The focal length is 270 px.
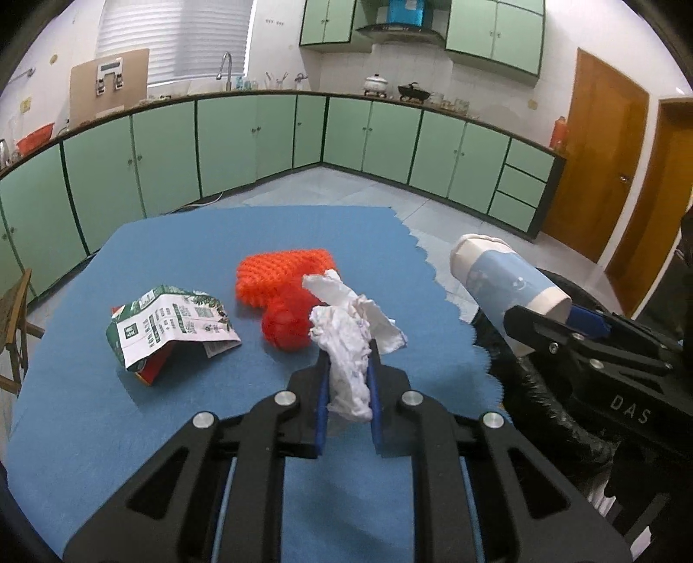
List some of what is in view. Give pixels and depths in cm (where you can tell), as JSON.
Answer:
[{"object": "crumpled white paper tissue", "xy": [353, 342], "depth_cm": 10.5}, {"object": "blue felt mat", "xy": [195, 259], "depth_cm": 31.3}, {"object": "torn green-and-white paper package", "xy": [173, 323], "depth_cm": 17.9}, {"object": "orange spiky plastic toy", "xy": [276, 281]}]

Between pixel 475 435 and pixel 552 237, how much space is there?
2.787m

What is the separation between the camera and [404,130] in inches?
75.53

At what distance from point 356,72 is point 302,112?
1009 mm

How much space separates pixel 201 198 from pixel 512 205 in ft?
7.572

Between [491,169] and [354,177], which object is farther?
[354,177]

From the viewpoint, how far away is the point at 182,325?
0.186 m

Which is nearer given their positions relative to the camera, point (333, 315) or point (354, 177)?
point (333, 315)

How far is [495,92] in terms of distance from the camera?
5.542 feet

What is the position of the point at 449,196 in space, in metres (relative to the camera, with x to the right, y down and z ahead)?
(0.833, -0.730, 2.024)

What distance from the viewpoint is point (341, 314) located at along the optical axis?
0.113 m

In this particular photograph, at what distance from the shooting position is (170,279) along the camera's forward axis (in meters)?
0.277

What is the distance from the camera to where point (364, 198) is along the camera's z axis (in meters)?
1.928

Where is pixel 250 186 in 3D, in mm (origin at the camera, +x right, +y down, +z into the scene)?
(-792, -793, 1939)

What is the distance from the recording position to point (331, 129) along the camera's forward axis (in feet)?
7.399

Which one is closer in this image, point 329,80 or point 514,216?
point 514,216

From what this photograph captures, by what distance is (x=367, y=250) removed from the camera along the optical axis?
36.7 cm

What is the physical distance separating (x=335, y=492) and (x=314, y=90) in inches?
133.03
